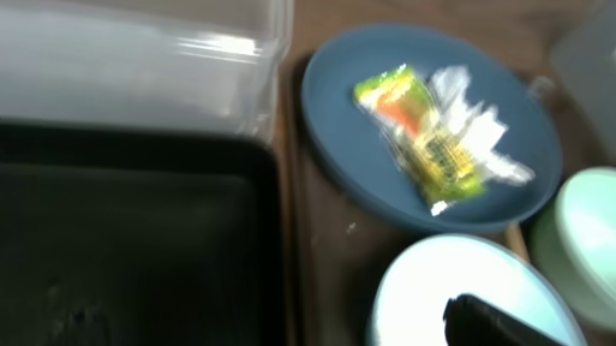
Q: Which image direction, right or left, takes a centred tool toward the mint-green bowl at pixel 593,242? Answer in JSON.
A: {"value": "right"}
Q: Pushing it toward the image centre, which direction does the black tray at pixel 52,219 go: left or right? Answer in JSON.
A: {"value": "right"}
